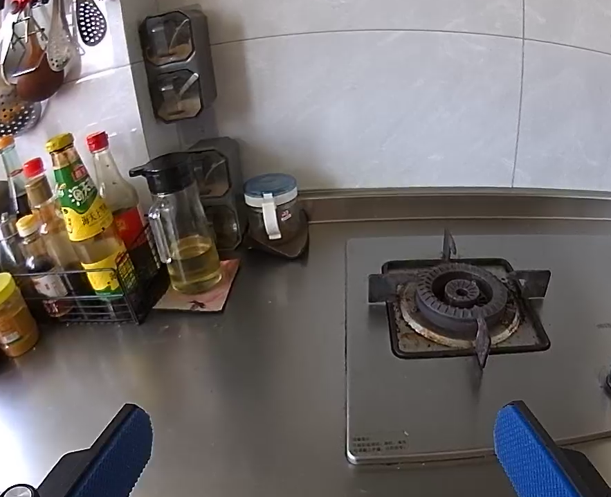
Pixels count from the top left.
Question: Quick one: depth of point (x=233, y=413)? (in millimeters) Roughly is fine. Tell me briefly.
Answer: The camera sees point (x=233, y=413) at a depth of 411 mm.

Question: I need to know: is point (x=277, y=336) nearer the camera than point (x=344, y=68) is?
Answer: Yes.

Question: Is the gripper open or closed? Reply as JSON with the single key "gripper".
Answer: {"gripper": "open"}

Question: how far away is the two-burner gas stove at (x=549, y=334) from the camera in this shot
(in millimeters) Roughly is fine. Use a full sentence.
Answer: Relative to the camera, the two-burner gas stove at (x=549, y=334) sits at a depth of 446 mm.

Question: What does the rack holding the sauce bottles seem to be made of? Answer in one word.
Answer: Metal

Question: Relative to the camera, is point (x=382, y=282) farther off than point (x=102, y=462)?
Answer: Yes.

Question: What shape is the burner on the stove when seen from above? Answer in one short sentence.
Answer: The burner is round.

